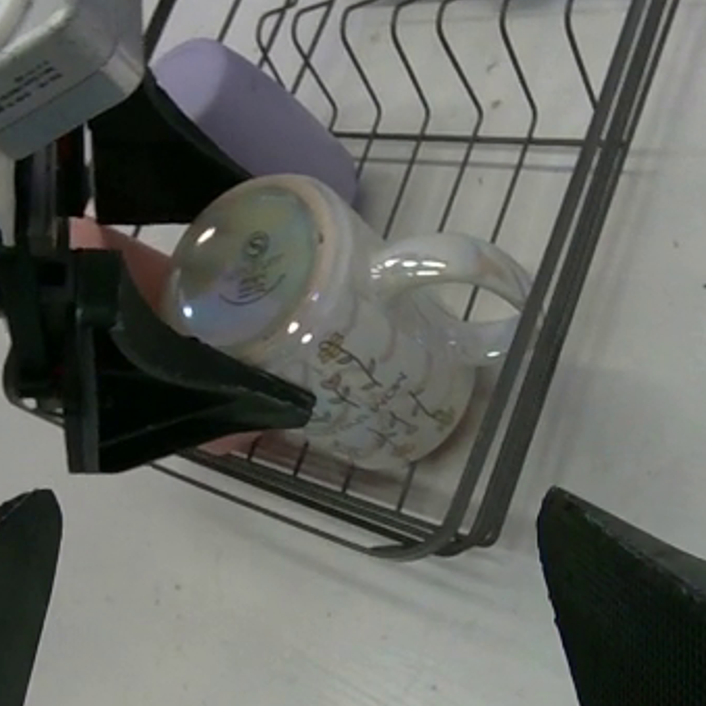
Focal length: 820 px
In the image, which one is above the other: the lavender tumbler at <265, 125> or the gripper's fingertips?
The lavender tumbler at <265, 125>.
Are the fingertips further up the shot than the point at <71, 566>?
Yes.
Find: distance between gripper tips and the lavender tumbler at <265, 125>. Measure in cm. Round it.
27 cm.
